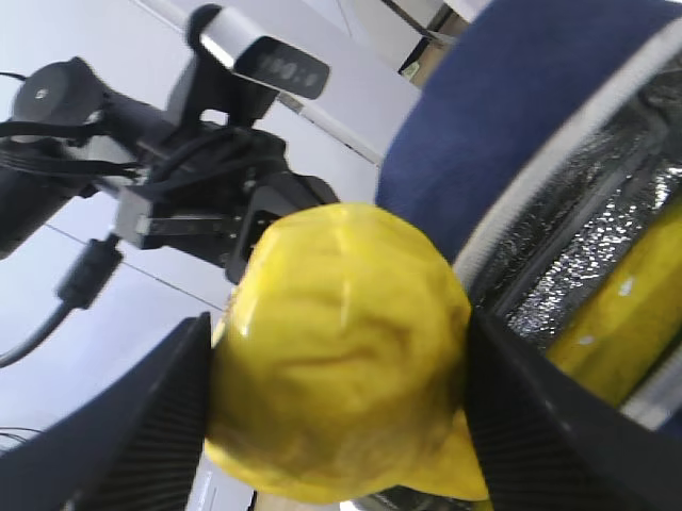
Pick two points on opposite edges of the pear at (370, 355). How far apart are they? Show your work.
True size ~ 5.2 cm
Edge pixels: (219, 341), (463, 365)
Apparent size = sqrt((463 - 219)**2 + (365 - 341)**2) = 245 px
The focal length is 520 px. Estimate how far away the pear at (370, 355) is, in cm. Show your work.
Distance = focal length * true size / apparent size = 520 * 5.2 / 245 = 11.0 cm
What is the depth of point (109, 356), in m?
1.029
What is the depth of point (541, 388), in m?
0.084
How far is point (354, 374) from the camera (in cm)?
10.0
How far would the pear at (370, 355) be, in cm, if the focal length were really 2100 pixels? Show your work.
Distance = focal length * true size / apparent size = 2100 * 5.2 / 245 = 44.6 cm
